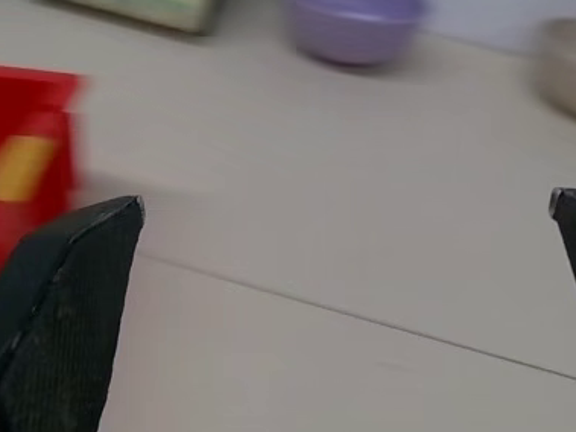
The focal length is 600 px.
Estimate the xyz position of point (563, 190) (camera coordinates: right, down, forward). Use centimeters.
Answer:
(4.7, -0.4, 10.1)

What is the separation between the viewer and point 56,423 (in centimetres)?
7.0

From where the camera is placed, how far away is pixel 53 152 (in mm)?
272

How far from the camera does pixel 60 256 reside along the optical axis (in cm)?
7.3

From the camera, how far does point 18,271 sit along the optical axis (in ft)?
0.23

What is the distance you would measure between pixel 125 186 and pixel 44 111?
0.324 ft

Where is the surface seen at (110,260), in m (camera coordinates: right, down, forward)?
(-0.026, 0.006, 0.087)

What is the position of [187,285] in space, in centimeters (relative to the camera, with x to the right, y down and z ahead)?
(-5.1, 3.5, 31.2)

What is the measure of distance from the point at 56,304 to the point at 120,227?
2.4cm

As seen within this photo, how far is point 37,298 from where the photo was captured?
6.7 cm

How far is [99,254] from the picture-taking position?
83mm

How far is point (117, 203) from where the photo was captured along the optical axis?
0.10 m

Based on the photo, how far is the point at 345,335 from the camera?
304mm

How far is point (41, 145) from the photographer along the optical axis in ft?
0.84

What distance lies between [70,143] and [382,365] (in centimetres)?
18.9
